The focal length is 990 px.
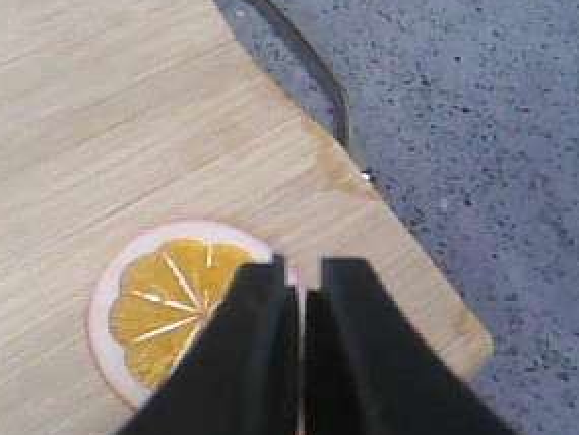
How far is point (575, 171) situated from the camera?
335 millimetres

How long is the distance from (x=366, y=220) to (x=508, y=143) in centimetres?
7.1

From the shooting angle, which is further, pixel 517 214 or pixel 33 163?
pixel 517 214

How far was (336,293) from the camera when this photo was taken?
0.111 meters

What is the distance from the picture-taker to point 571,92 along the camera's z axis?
13.79 inches

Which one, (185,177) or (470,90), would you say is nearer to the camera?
(185,177)

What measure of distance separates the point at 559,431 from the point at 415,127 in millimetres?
105

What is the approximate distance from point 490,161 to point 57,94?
0.142m

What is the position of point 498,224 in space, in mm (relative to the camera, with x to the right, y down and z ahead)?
(67, 2, 321)

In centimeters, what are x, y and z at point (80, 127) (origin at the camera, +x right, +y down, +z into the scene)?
(-6.2, -2.7, 29.6)

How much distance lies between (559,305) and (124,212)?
135 millimetres

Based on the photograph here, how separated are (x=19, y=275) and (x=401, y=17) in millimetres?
164

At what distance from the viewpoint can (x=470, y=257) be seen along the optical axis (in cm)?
31.4

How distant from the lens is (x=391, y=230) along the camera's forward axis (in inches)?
11.63

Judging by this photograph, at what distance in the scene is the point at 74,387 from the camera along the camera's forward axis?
0.858 feet

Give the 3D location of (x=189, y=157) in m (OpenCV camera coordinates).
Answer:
(-0.030, -0.018, 0.296)

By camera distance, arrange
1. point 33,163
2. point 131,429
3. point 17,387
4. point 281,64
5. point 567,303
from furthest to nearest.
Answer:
point 281,64 → point 567,303 → point 33,163 → point 17,387 → point 131,429

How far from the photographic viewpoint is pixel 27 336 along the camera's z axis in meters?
0.266

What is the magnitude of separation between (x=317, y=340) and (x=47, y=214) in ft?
0.592

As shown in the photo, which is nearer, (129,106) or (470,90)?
(129,106)

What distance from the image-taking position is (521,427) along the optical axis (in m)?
0.292

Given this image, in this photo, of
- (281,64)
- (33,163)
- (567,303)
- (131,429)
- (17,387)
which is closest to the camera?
(131,429)

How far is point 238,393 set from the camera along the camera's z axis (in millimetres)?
91
